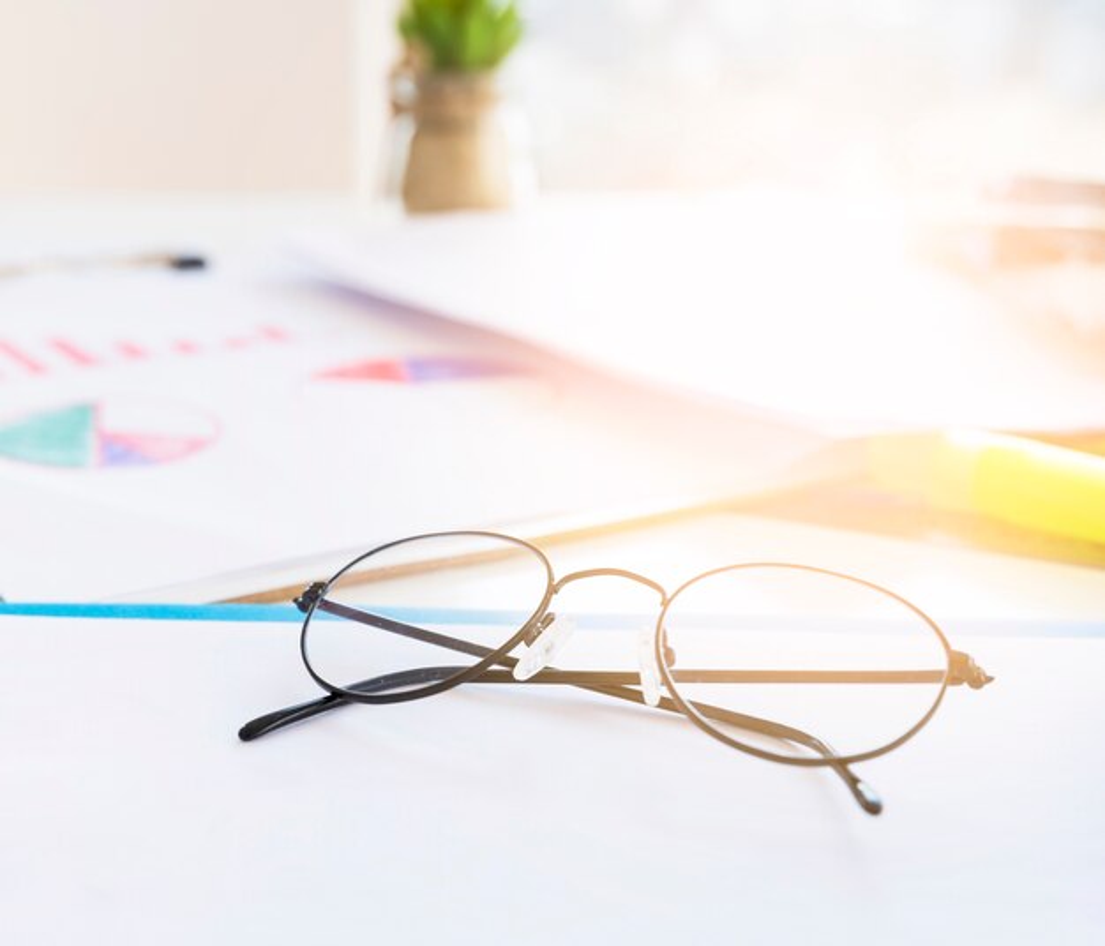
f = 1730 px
Checking: how far is the burlap plant pot from my camera right now, in centimetres? Leave out the unit.
Answer:
87.5
Which of the eyeglass nose pad @ column 648, row 668 and the surface at column 731, row 435 is at the greater distance from the camera?
Answer:
surface at column 731, row 435
Is the surface at column 52, row 526 nearer to the camera than the round eyeglass lens @ column 800, row 660, or the other way round?
Answer:
round eyeglass lens @ column 800, row 660
